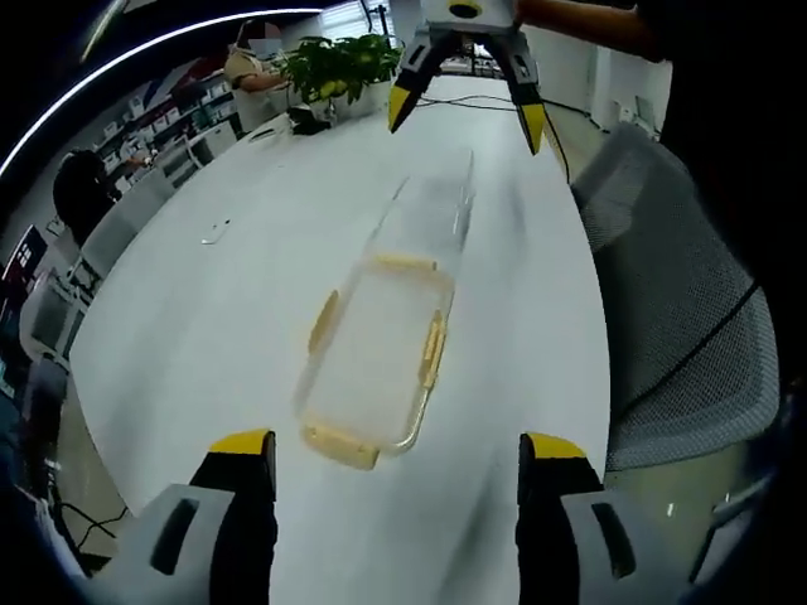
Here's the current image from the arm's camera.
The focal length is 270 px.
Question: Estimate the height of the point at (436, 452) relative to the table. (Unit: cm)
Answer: approx. 0.0 cm

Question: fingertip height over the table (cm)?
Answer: approx. 8.1 cm

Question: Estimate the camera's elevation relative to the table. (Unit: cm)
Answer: approx. 21.1 cm

